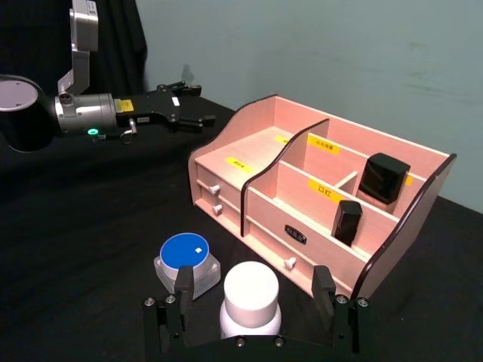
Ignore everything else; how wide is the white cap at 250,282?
3.3 cm
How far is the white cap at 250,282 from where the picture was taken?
19.3 cm
